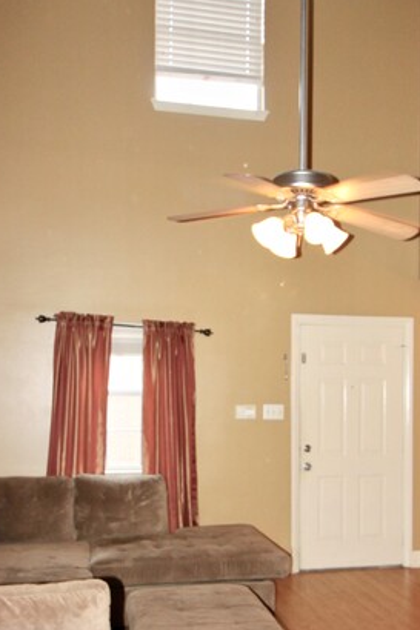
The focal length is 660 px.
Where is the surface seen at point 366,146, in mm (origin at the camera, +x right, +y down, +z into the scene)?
(1354, -1400, 5825)

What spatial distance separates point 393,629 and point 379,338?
8.11ft

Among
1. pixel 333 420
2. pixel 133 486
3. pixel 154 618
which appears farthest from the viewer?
pixel 333 420

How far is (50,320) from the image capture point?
515cm

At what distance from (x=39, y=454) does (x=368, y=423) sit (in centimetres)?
273

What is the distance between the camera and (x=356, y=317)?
561 centimetres

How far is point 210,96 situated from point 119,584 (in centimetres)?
396

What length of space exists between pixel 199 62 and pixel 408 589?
4540 mm

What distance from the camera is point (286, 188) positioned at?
9.49ft

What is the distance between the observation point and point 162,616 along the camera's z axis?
9.41 feet

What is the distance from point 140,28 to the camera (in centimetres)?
561

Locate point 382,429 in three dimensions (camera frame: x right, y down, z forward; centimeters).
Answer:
(149, 101, 556)

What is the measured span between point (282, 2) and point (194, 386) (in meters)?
3.27

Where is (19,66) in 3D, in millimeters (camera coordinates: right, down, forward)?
(-1449, -1853, 5391)

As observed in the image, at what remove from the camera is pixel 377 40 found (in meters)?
5.96

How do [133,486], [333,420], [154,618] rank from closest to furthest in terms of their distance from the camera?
[154,618]
[133,486]
[333,420]

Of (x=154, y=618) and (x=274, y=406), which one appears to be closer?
(x=154, y=618)

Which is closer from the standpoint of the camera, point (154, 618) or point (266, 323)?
point (154, 618)

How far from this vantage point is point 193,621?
9.18 feet

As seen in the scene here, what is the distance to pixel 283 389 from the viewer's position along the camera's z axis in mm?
5435

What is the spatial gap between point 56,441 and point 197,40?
343 centimetres

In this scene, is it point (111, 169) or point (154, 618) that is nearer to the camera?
point (154, 618)

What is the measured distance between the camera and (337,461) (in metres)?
5.47
